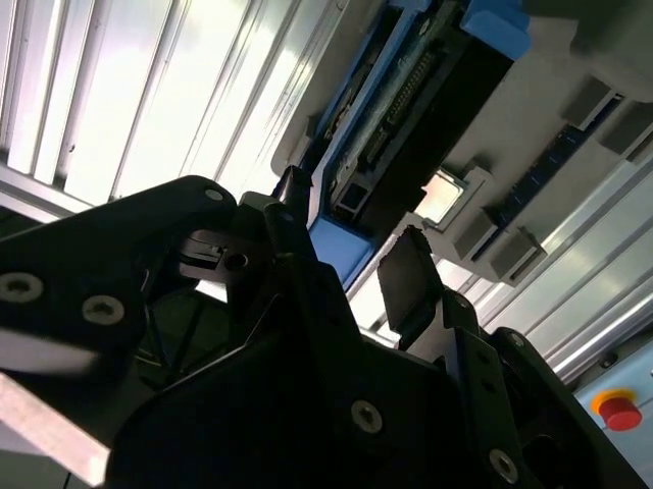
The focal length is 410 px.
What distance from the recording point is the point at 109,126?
277 mm

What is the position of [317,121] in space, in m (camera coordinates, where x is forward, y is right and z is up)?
(0.262, -0.004, 0.078)

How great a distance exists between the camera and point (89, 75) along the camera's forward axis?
0.259 meters

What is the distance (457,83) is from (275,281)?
0.072 metres

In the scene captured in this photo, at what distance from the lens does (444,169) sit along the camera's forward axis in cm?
27.5

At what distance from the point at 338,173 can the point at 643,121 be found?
0.721ft

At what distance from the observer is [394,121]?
0.117 m

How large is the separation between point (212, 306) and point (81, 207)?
1111 millimetres

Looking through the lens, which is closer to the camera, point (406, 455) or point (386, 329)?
point (406, 455)

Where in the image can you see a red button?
(616, 406)

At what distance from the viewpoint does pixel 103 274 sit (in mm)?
69

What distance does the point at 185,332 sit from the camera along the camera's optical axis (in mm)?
1348

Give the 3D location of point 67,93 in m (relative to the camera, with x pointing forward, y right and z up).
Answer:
(0.265, -0.170, 0.099)

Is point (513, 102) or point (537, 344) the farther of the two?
point (537, 344)

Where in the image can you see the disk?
[408, 111]

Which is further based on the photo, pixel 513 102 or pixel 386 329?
pixel 386 329

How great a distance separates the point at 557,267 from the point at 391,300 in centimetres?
25.4

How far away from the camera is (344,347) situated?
0.244 feet

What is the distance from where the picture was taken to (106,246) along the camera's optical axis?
0.075 m
